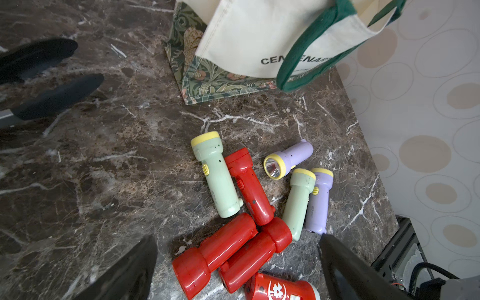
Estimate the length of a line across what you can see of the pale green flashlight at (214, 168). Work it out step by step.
Real span ≈ 11.8 cm
Opposite edges: (203, 134), (231, 215)
Span in the image = √((231 − 203)² + (215 − 134)²) = 86 px
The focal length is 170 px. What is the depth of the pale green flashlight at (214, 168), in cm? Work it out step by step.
Distance = focal length × real span / span in the image = 170 × 11.8 / 86 = 23.3 cm
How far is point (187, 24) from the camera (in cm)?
25.8
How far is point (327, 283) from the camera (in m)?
0.09
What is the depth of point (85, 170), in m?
0.21
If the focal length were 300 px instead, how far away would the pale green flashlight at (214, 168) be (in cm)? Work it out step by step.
Distance = focal length × real span / span in the image = 300 × 11.8 / 86 = 41.2 cm
